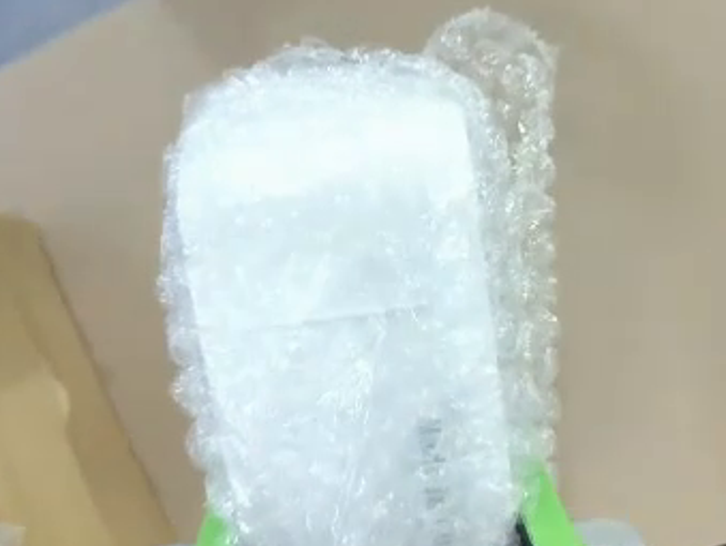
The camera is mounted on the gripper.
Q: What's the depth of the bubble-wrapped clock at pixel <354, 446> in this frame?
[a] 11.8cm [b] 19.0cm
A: [a]
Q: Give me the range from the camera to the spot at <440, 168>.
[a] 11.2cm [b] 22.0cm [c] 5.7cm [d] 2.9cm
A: [a]
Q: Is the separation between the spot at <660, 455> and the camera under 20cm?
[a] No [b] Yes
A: [a]
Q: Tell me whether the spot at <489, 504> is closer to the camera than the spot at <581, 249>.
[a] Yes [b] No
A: [a]
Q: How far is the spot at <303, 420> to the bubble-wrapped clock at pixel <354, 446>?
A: 0.9cm
